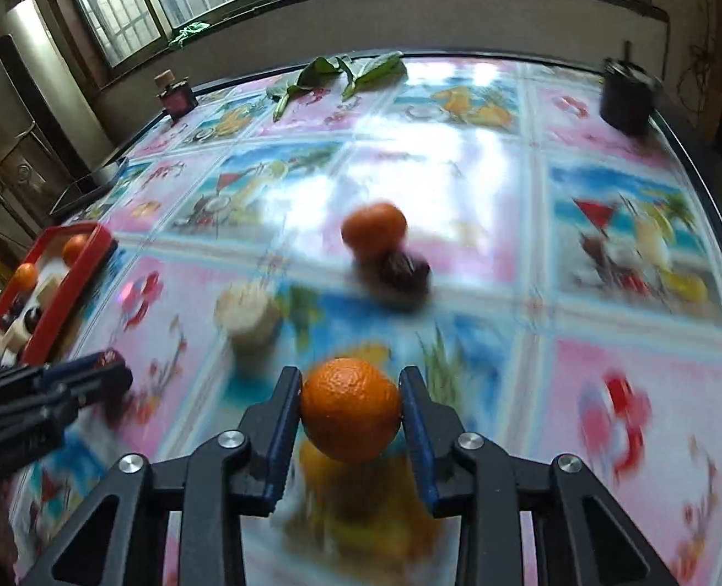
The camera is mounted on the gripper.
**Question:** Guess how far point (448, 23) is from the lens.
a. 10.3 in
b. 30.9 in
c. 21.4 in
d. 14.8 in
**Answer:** b

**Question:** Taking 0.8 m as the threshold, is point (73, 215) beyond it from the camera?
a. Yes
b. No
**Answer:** b

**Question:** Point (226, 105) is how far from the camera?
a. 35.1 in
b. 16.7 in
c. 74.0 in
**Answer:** b

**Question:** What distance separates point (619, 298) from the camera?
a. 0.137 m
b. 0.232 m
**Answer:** a

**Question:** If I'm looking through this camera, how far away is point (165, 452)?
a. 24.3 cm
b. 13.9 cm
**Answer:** b

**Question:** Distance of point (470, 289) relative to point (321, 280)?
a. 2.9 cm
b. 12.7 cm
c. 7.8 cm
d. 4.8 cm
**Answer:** c

